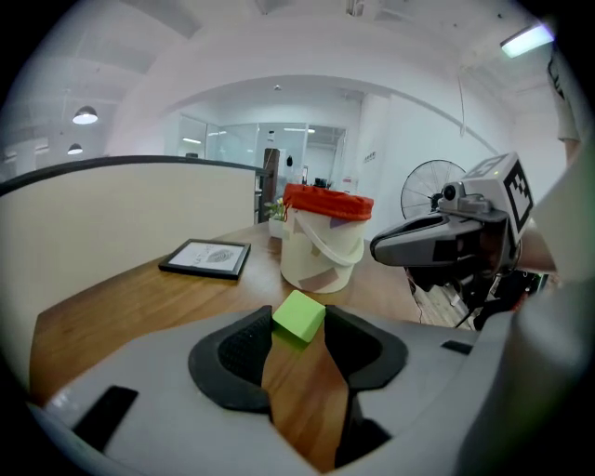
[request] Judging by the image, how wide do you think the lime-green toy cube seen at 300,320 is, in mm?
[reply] 30
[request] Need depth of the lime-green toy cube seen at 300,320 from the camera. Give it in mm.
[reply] 87
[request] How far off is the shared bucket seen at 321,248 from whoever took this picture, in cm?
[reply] 23.5
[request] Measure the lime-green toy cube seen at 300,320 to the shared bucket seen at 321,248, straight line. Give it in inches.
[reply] 6.2
